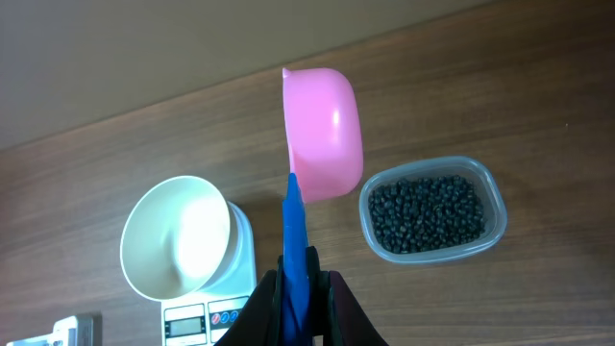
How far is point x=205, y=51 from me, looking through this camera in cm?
55.5 centimetres

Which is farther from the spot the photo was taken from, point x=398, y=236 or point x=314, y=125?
point x=398, y=236

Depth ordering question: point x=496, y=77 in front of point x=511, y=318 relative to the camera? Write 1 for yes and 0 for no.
0

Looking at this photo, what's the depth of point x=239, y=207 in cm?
51.8 centimetres

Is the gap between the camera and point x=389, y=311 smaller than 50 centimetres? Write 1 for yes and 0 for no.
1

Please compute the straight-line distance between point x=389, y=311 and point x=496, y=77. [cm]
39.1 centimetres

